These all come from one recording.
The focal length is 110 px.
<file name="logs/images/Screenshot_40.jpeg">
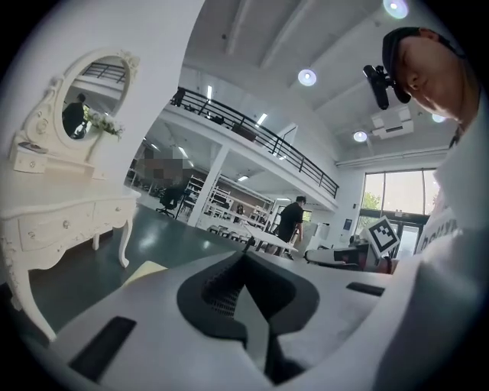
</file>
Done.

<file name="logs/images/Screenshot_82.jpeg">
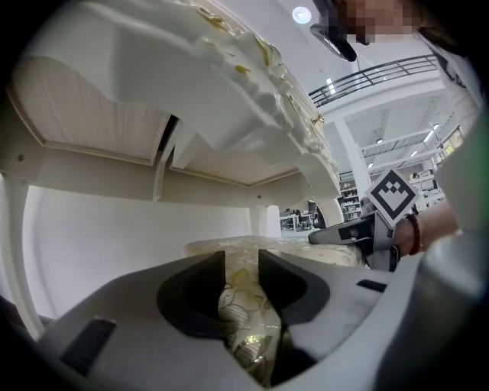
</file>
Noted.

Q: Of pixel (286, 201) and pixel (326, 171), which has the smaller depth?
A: Pixel (326, 171) is in front.
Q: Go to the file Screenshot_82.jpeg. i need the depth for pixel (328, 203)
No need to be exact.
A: Around 1 ft.
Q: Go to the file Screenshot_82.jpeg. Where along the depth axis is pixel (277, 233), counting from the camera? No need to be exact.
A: Roughly 3 ft.
